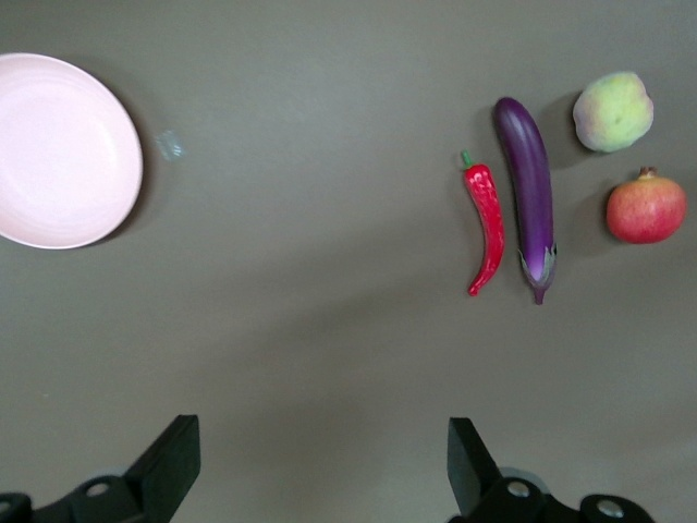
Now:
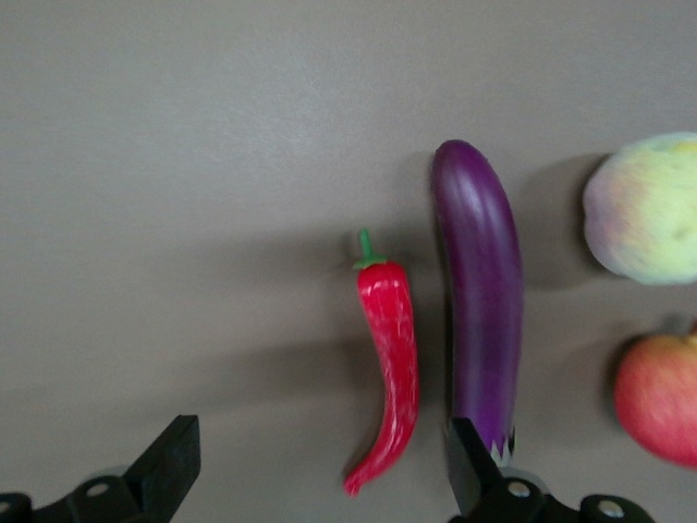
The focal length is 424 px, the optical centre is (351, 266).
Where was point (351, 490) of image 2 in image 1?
[473, 293]
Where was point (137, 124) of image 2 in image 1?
[348, 118]
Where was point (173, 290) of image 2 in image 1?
[372, 198]
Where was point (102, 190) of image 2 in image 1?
[334, 153]
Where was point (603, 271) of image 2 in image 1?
[589, 152]
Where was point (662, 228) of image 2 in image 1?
[609, 119]
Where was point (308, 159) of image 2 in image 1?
[430, 120]
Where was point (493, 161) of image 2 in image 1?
[523, 104]
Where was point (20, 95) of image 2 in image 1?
[294, 114]
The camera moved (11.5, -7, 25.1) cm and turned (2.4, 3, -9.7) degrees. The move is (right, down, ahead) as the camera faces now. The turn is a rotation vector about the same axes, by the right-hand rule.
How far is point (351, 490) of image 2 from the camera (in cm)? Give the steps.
Same point in image 1: (473, 293)
Lens distortion: small
Without the rotation = (473, 293) rotated by (-2.4, -3, 9.7) degrees = (442, 329)
Disparity in y = 329 - 490 = -161 px
Pixels from centre = 329 - 266 = 63 px
Depth = (focal length * move down - pixels from centre * move ahead) / disparity = (424 * (-7) - 63 * 25.1) / (-161) = (-2968 - 1581.3) / (-161) = -4549.3 / (-161) = 28.3 cm
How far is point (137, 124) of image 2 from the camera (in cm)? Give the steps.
Same point in image 1: (348, 118)
Lens distortion: small
Without the rotation = (348, 118) rotated by (-2.4, -3, 9.7) degrees = (349, 137)
Disparity in x = 349 - 137 = 212 px
Pixels from centre = 349 - 351 = -2 px
Depth = (focal length * move right - pixels from centre * move ahead) / disparity = (424 * 11.5 - (-2) * 25.1) / 212 = (4876 - (-50.2)) / 212 = 4926.2 / 212 = 23.2 cm
